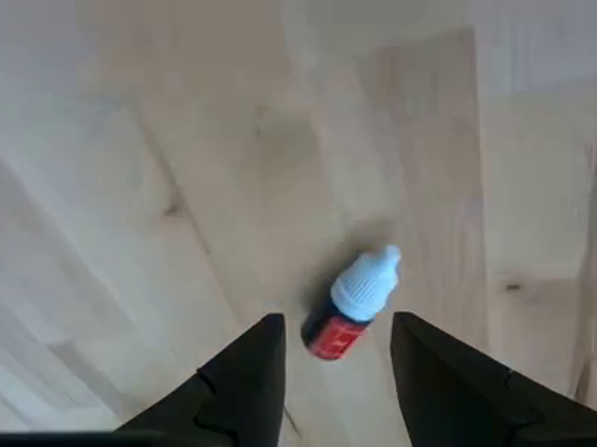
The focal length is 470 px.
In camera terms, the target is the small bottle located at <337, 323>: what left/right, up/down and forward/back move should the white cap located at <366, 282> make to get there? Give it in mm.
Answer: Left by 9 mm; down by 14 mm; forward by 8 mm
Is a gripper opening of 32 mm too small to fit around the small bottle? (Y/N)
Answer: N
Assess: is the white cap located at <366, 282> too wide for a finger spread of 30 mm? (Y/N)
Answer: N
